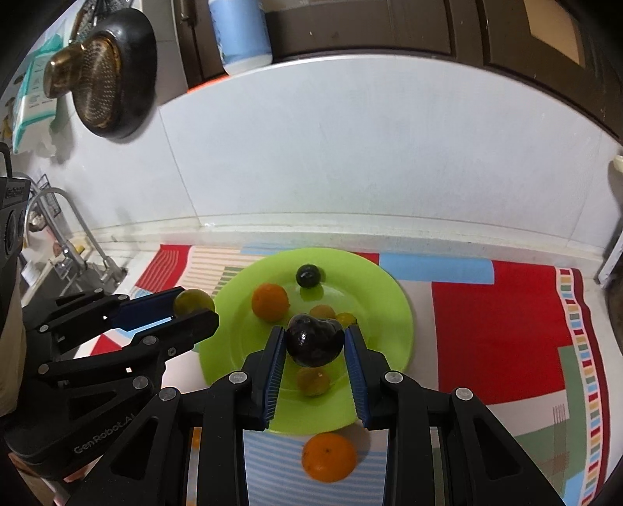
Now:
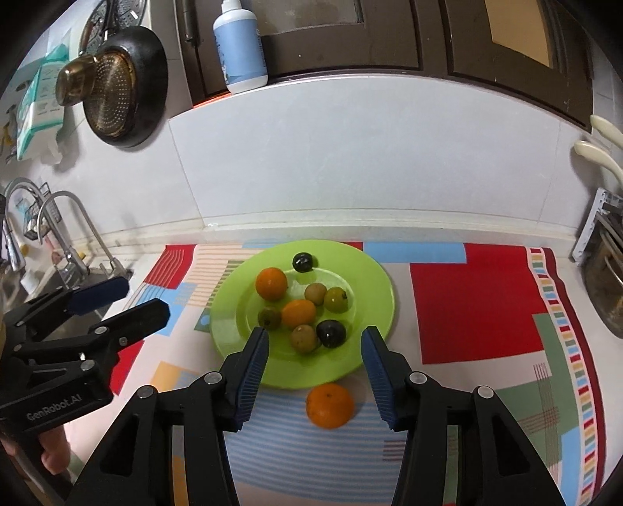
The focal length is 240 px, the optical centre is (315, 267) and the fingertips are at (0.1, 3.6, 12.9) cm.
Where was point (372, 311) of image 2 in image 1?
[386, 338]
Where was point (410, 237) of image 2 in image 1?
[434, 250]
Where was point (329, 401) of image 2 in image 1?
[328, 458]
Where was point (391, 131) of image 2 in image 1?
[418, 125]
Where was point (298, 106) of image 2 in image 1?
[307, 90]
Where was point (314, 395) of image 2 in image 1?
[311, 448]
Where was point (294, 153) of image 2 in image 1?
[303, 146]
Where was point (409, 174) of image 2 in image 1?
[436, 177]
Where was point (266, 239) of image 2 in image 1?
[268, 244]
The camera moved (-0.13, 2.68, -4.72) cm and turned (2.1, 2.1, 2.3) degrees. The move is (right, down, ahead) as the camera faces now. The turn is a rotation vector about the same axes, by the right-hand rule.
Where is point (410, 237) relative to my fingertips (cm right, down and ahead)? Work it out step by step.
Same point in image 1: (434, 250)
Lens distortion: small
Corrected for the turn = (434, 250) rotated by (-2.1, -2.1, -2.3) degrees = (422, 255)
Disparity in y = 255 - 237 = 18 px
Pixels from centre = 255 - 267 = -12 px
Depth = (focal length · move down - pixels from centre · move ahead) / disparity = (240 · 2.68 - (-12) · (-4.72)) / 18 = (643.2 - 56.64) / 18 = 586.56 / 18 = 32.6 cm
Right of the camera ≈ 13.9 cm
Down from the camera ≈ -4.4 cm
From the fingertips = (right, down, depth) - fingertips = (13.9, -4.4, 32.6) - (0.1, 3.6, 12.9) = (13.8, -8.0, 19.7) cm
Would closing now pinch that exact spot? no
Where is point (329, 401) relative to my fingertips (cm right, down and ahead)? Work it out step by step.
Same point in image 1: (328, 458)
Lens distortion: too large to triangulate
Estimated depth ≈ 17.1 cm
Right of the camera ≈ 1.1 cm
Down from the camera ≈ 10.8 cm
From the fingertips = (right, down, depth) - fingertips = (1.1, 10.8, 17.1) - (0.1, 3.6, 12.9) = (1.0, 7.2, 4.2) cm
Would closing now pinch that exact spot? no
